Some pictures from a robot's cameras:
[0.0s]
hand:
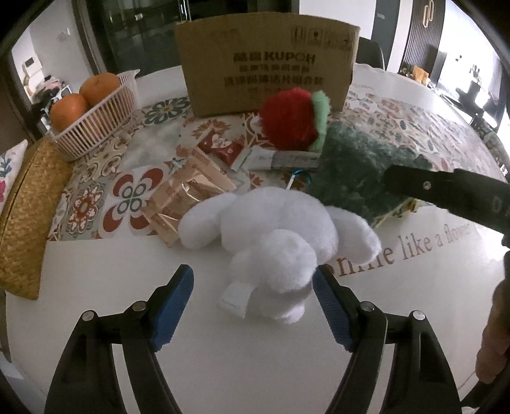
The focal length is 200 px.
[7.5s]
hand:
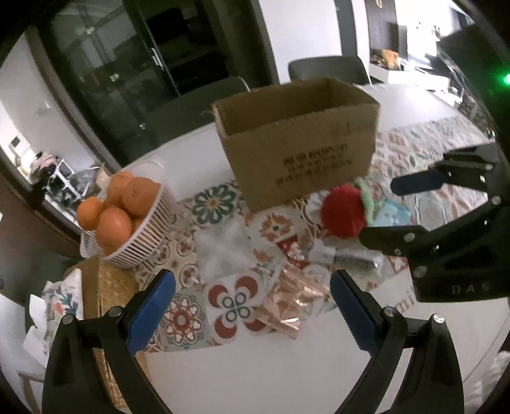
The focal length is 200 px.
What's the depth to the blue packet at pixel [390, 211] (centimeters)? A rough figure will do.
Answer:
24 cm.
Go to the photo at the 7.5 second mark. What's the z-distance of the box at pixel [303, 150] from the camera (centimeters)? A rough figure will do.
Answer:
24 cm.
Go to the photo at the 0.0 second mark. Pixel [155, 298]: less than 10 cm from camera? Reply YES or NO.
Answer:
YES.
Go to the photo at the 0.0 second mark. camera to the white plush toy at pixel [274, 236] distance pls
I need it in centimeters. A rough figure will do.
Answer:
10 cm.
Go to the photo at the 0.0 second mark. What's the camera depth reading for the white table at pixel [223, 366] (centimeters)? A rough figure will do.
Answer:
12 cm.
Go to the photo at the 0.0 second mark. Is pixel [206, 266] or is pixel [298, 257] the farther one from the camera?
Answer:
Pixel [206, 266].
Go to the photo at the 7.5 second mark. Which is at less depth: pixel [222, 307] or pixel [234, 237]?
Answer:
Pixel [222, 307].
